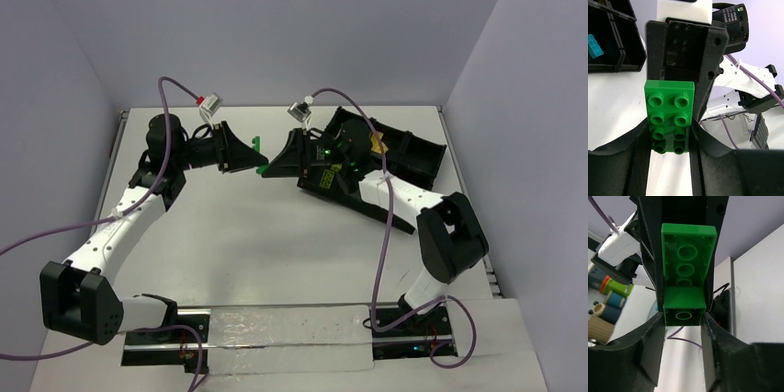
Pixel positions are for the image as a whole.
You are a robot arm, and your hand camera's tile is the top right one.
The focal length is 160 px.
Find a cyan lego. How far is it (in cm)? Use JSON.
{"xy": [593, 45], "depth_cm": 45.8}
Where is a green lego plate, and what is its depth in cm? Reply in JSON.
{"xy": [669, 106], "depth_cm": 10.8}
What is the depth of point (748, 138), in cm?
96.7
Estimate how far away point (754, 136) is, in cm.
72.5
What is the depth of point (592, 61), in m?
0.459
